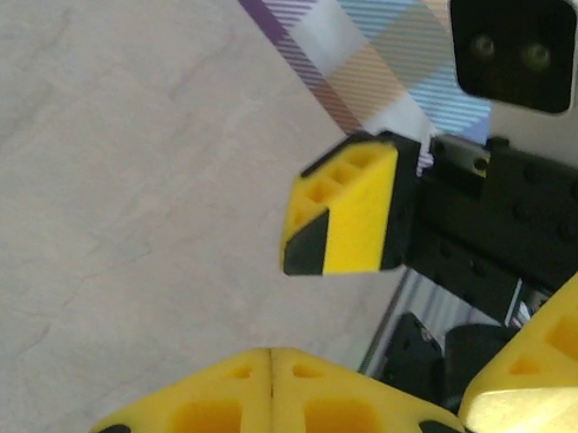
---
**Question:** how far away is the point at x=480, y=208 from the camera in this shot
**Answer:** approx. 18.8cm

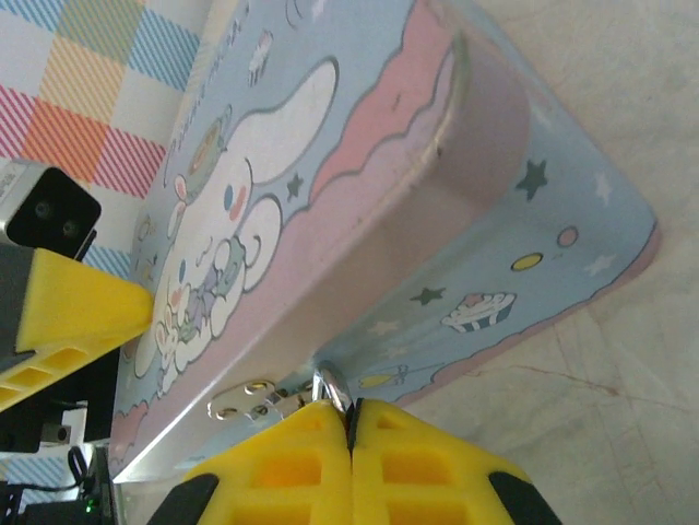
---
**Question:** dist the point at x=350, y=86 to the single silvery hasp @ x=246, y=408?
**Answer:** approx. 7.7cm

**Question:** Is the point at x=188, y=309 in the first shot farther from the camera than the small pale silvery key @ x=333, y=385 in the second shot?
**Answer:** yes

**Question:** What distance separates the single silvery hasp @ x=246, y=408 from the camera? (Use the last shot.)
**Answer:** approx. 10.4cm

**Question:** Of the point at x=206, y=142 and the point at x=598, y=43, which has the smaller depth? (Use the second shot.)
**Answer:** the point at x=598, y=43

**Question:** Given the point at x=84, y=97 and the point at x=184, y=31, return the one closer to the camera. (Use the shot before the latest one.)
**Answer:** the point at x=84, y=97

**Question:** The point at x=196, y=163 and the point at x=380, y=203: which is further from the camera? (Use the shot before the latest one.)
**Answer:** the point at x=196, y=163

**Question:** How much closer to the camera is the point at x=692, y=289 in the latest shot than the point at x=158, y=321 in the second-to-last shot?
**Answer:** 27.9cm

